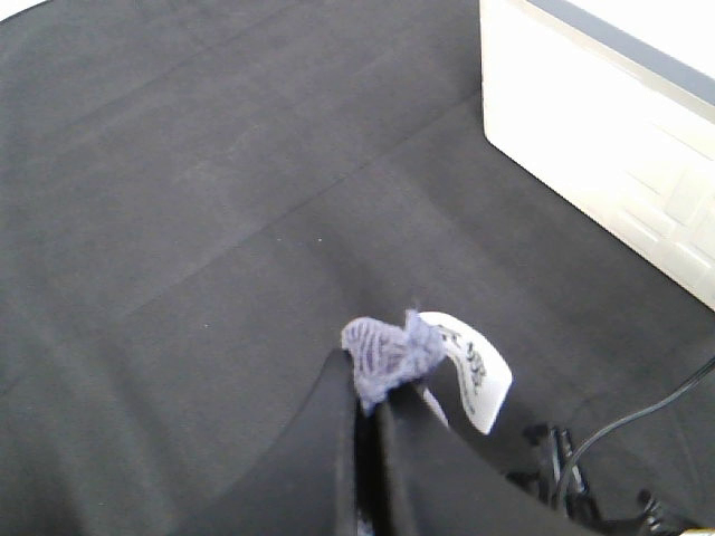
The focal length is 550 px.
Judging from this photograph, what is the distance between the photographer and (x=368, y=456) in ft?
0.32

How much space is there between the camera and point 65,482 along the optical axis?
0.46m

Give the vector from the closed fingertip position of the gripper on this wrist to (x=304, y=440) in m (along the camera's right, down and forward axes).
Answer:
(-0.007, -0.003, -0.039)

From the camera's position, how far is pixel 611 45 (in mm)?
351

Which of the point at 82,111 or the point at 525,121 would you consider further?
the point at 82,111

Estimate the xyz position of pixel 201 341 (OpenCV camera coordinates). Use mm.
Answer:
(-141, 90, 509)

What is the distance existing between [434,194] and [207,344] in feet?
0.86

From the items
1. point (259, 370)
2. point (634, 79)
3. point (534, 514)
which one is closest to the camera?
point (534, 514)

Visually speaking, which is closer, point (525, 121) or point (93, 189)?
point (525, 121)

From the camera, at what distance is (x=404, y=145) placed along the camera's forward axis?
59.4 centimetres

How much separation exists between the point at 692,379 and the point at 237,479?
0.36 metres

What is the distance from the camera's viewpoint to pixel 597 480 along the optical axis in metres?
0.40

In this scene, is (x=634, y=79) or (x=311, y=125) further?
(x=311, y=125)

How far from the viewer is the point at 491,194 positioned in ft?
1.78

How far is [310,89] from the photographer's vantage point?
661mm

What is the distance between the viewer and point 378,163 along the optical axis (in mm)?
587

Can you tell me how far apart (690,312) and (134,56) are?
27.87 inches

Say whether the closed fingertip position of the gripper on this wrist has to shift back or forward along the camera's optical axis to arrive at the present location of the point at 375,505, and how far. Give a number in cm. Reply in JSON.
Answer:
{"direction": "back", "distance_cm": 2.9}

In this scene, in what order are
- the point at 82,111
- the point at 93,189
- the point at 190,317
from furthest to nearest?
the point at 82,111 > the point at 93,189 > the point at 190,317

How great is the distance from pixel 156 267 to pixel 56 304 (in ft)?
0.34

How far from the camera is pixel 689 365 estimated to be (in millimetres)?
432

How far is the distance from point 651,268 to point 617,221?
50 millimetres

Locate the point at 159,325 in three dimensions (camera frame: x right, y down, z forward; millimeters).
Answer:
(-185, 77, 523)

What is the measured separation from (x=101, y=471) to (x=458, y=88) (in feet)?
1.69

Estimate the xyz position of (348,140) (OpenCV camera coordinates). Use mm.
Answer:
(-8, -115, 610)

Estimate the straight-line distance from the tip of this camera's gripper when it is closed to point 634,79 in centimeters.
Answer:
32.8

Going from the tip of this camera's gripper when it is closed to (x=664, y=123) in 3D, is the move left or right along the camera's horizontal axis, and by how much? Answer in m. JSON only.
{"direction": "right", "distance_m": 0.202}
